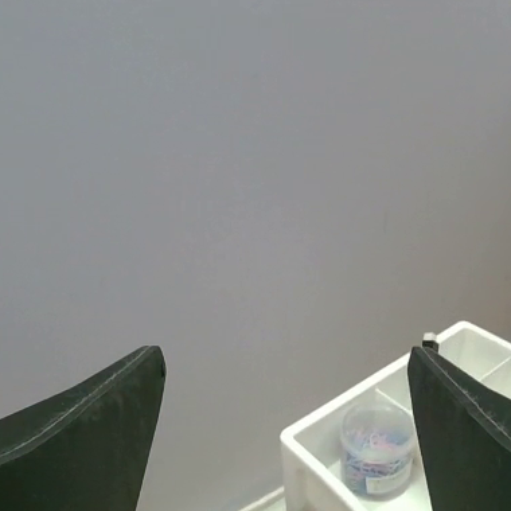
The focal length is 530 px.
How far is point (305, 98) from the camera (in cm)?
47.8
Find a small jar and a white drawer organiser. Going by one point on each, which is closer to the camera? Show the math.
Small jar: at (378, 448), depth ≈ 41.1 cm
White drawer organiser: at (490, 354), depth ≈ 49.8 cm
Depths: 41.1 < 49.8
Closer to the camera: small jar
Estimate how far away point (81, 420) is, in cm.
9.7
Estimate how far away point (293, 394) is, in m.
0.629
